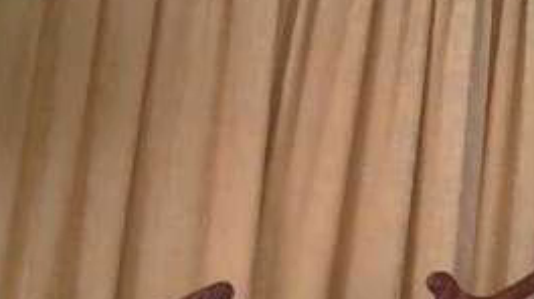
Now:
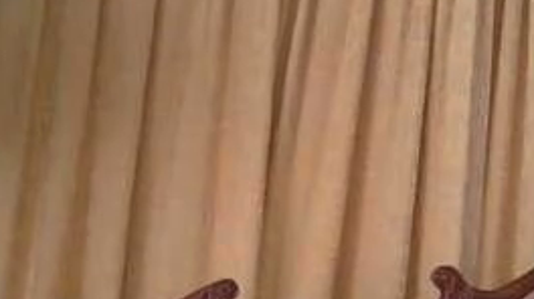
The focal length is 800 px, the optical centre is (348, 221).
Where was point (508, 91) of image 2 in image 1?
[504, 100]
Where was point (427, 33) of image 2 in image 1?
[425, 40]
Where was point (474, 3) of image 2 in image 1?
[472, 11]
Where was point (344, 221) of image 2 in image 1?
[340, 226]
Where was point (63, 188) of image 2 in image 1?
[60, 189]
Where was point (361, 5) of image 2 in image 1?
[359, 11]
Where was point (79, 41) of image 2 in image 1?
[79, 42]
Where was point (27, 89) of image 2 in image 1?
[25, 90]
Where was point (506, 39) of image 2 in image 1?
[503, 48]
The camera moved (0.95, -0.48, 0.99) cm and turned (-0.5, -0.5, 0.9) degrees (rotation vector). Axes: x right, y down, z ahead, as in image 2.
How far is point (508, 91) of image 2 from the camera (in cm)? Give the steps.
In image 1: (504, 100)
Lens distortion: small
With the camera's turn undone = (504, 100) rotated by (0.5, 0.5, -0.9) degrees = (509, 90)
Parallax in x = 509 - 508 = 1 px, too small to triangulate
Depth by eye ≈ 264.2 cm
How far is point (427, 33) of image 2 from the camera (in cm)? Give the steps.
In image 1: (425, 40)
Lens distortion: small
With the camera's turn undone = (425, 40) rotated by (0.5, 0.5, -0.9) degrees = (429, 31)
Parallax in x = 429 - 427 = 2 px, too small to triangulate
Depth by eye ≈ 257.5 cm
